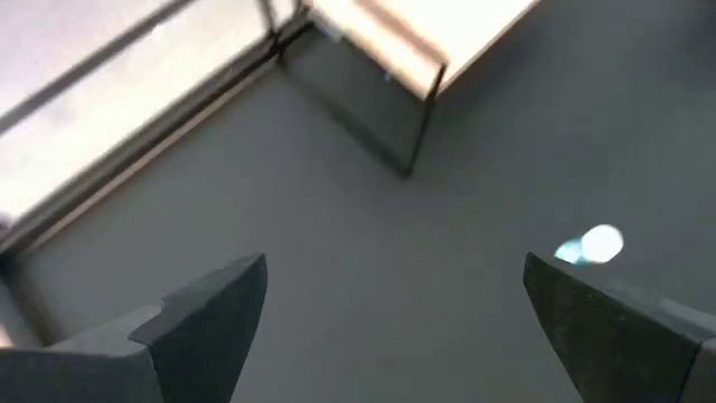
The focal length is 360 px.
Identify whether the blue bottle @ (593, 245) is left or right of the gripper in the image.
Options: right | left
right

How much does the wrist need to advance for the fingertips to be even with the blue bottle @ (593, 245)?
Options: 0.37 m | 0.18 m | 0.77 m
0.18 m

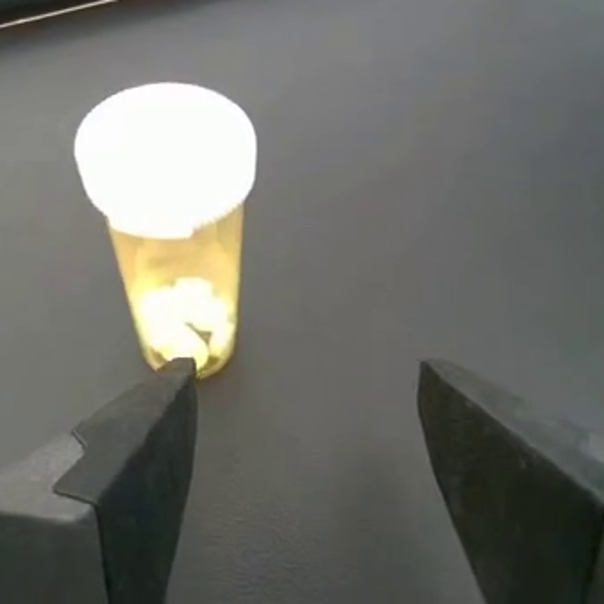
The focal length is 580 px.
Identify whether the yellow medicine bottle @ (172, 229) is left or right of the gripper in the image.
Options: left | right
left

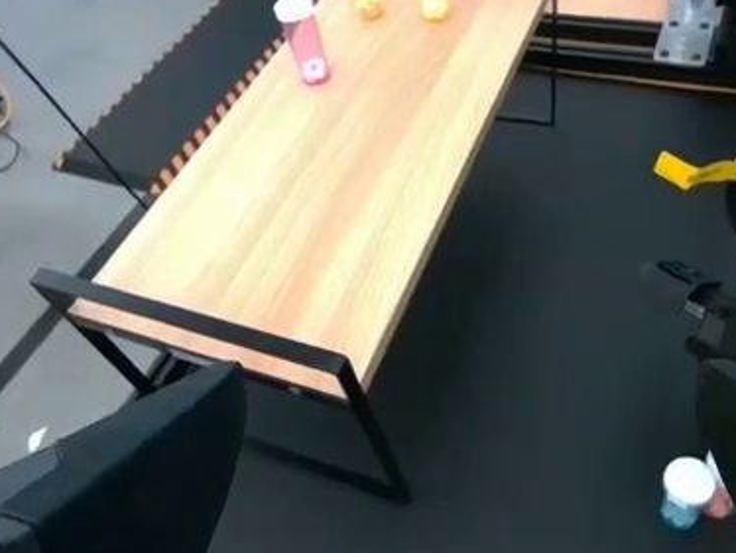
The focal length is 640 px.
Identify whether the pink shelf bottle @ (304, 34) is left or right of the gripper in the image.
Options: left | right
left

